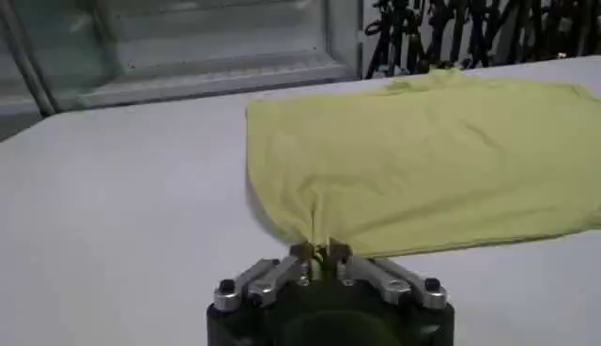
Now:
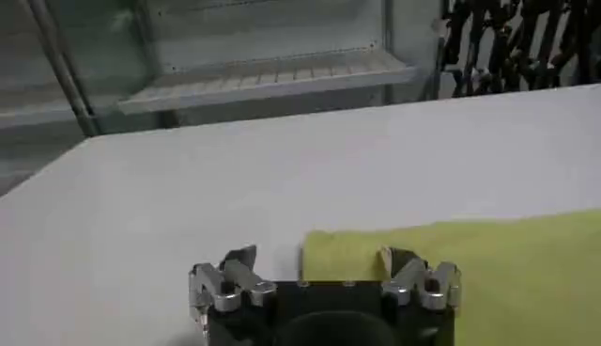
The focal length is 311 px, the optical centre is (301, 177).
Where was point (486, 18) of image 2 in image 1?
[404, 24]
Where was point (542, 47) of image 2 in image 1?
[452, 51]
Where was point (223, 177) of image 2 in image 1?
[169, 133]
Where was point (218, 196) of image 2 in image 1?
[165, 143]
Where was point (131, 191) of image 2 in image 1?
[98, 144]
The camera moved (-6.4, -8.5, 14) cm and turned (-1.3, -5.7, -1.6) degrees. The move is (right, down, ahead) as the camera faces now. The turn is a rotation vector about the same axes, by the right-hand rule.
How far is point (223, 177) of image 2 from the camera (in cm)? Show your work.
Same point in image 1: (169, 133)
Lens distortion: small
Corrected for the turn = (169, 133) rotated by (1.3, 5.7, 1.6) degrees = (205, 124)
Disparity in y = 124 - 177 = -53 px
Pixels from centre = 124 - 177 = -53 px
Depth = (focal length * move down - pixels from centre * move ahead) / disparity = (311 * (-8.5) - (-53) * 14) / (-53) = (-2643.5 - (-742)) / (-53) = -1901.5 / (-53) = 35.9 cm
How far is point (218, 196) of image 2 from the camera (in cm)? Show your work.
Same point in image 1: (165, 143)
Lens distortion: small
Corrected for the turn = (165, 143) rotated by (1.3, 5.7, 1.6) degrees = (201, 134)
Disparity in y = 134 - 196 = -62 px
Pixels from centre = 134 - 177 = -43 px
Depth = (focal length * move down - pixels from centre * move ahead) / disparity = (311 * (-8.5) - (-43) * 14) / (-62) = (-2643.5 - (-602)) / (-62) = -2041.5 / (-62) = 32.9 cm
